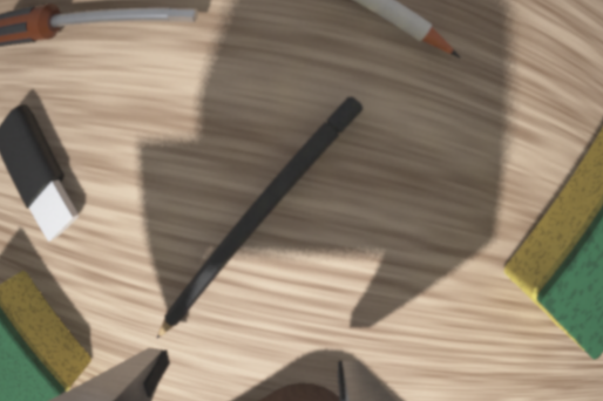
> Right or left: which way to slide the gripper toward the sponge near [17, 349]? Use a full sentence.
To reach the sponge near [17, 349], the hand has to go left.
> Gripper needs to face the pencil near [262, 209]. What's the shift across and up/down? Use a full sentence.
Getting the TCP in line with the pencil near [262, 209] takes 0.7 centimeters to the right and 5.9 centimeters up.
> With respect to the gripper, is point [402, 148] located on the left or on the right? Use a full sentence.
To center on point [402, 148], the arm must translate right.
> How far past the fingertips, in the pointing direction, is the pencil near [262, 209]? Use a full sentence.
The pencil near [262, 209] lies ahead of the gripper tips, along the gripper axis, by 0.9 centimeters.
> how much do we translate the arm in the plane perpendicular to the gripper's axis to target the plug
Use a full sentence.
The planar move that aligns the end effector with the plug is 8.9 centimeters to the left and 7.9 centimeters up.
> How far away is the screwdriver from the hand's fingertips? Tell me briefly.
Straight-line range from the fingertips to the screwdriver: 16.1 centimeters.
